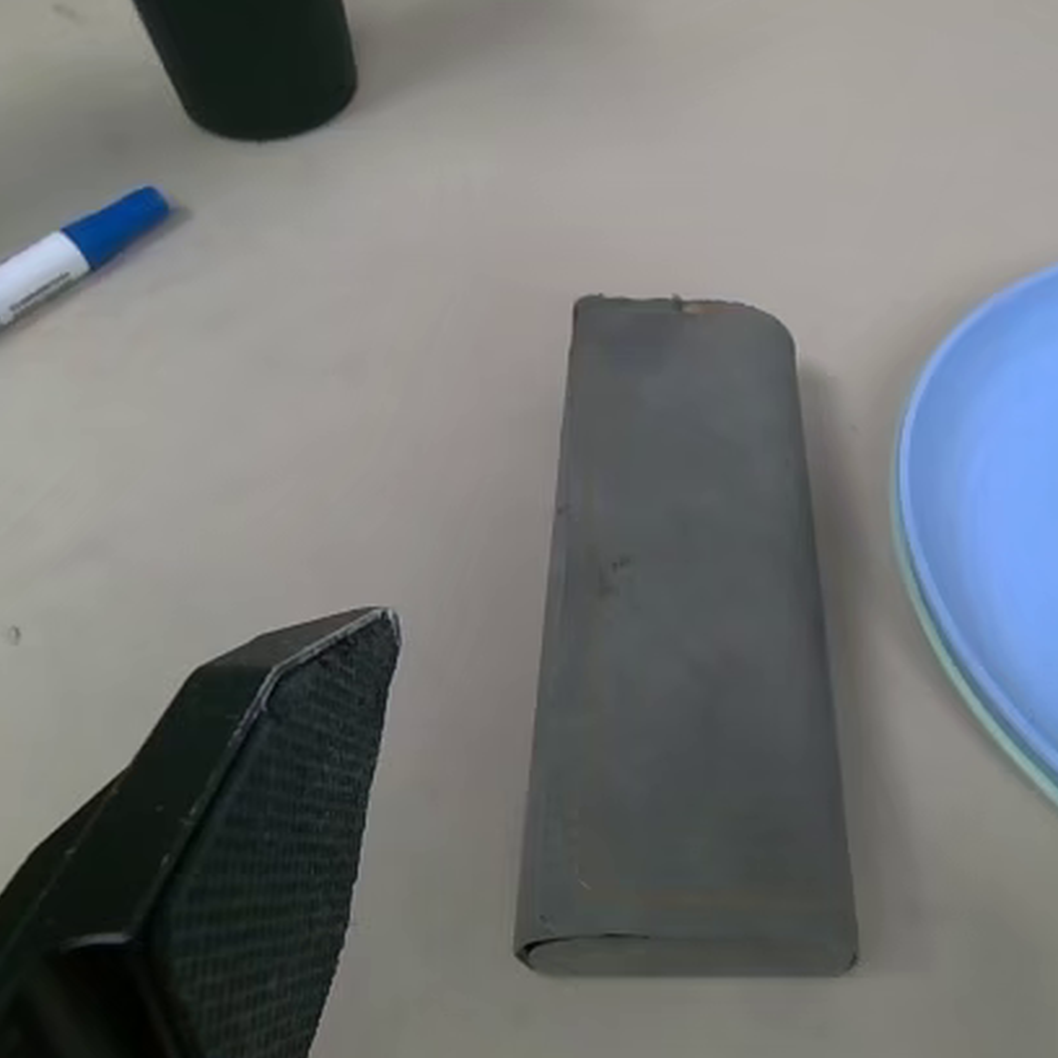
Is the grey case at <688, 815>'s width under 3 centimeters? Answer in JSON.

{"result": false}

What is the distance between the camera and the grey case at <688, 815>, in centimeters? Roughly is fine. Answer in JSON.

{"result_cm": 19}

